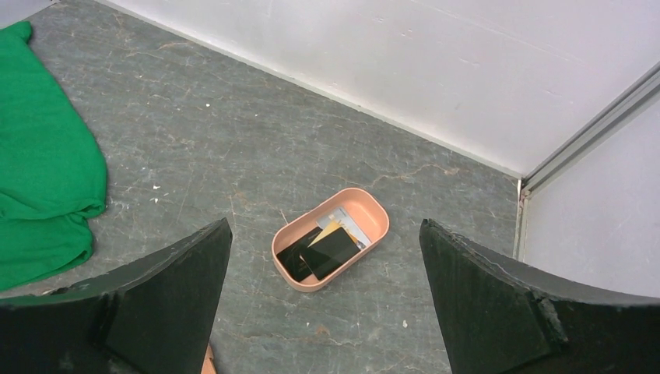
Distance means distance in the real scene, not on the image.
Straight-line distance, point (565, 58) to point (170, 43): 76.8 centimetres.
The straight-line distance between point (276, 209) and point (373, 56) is 34.7 centimetres.
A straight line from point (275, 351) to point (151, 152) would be 39.7 centimetres long.
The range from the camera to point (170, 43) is 74.9 centimetres.
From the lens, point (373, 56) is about 64.7 centimetres away.
